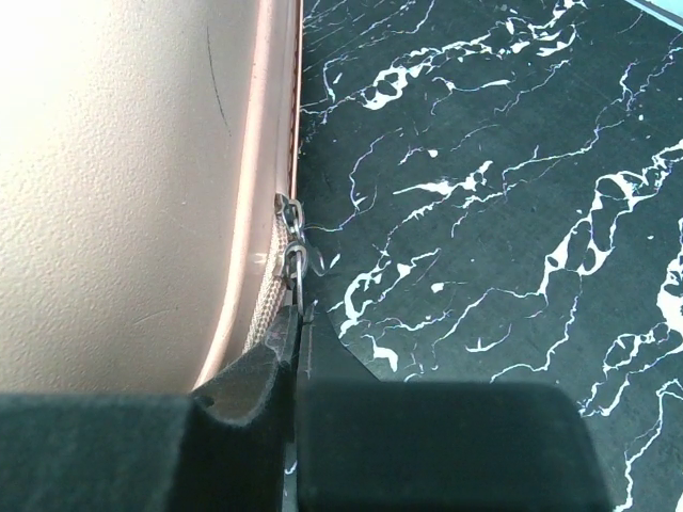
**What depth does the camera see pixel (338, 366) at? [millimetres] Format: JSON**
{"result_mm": 92}

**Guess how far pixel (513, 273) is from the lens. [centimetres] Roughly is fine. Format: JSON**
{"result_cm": 26}

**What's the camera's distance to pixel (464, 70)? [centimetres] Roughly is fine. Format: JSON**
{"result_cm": 32}

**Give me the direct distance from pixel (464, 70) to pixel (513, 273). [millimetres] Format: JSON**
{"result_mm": 152}

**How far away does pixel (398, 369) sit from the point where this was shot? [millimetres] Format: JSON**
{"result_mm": 240}

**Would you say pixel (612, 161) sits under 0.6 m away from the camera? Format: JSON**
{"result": true}

